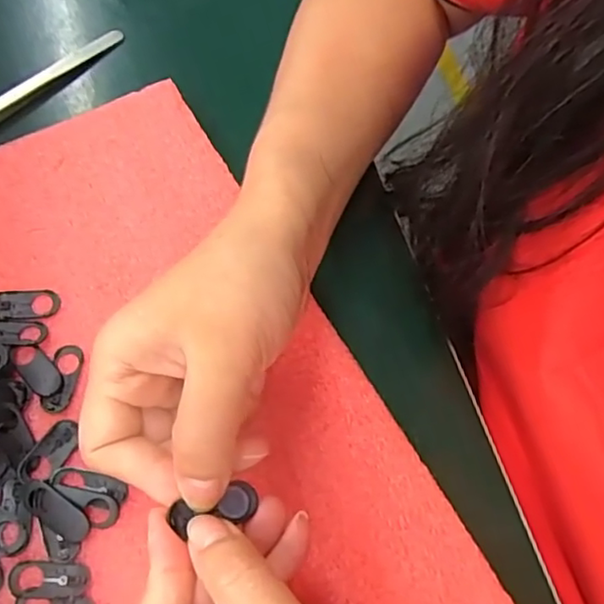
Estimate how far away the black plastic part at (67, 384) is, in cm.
27.3
